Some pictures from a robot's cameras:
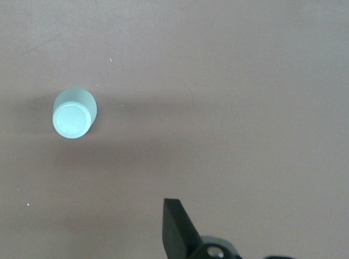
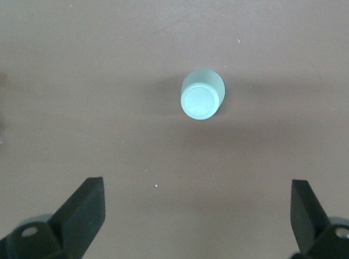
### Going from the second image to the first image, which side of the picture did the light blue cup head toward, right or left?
left

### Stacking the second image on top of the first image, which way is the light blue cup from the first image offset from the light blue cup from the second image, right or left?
left

